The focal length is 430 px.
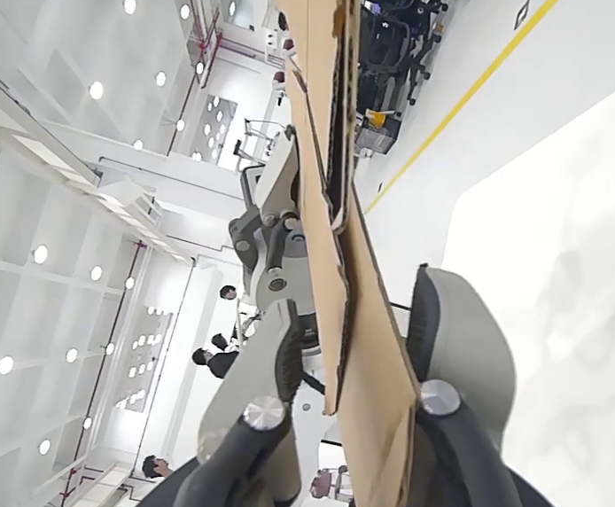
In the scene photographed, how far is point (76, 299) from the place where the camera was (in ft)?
20.671

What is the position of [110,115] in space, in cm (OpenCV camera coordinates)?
(-248.6, -172.0, 580.4)

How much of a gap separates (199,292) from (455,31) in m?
5.258

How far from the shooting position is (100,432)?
6583mm

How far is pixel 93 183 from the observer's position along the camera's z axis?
527.0cm

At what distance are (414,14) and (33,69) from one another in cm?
357.6

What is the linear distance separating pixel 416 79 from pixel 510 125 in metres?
2.171

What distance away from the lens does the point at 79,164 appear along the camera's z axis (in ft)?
16.249

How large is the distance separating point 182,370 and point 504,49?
20.384ft

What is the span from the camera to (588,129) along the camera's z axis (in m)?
0.389

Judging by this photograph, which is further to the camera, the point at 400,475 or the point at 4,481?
the point at 4,481

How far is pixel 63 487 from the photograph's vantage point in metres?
6.041

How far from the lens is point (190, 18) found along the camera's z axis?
271.47 inches

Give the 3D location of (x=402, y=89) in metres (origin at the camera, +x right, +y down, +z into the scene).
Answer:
(0.876, -1.548, 4.055)

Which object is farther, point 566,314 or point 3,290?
point 3,290

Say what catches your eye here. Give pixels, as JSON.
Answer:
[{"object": "carton", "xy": [320, 30]}]

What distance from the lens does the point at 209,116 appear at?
700.2cm

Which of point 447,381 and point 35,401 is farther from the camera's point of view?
point 35,401
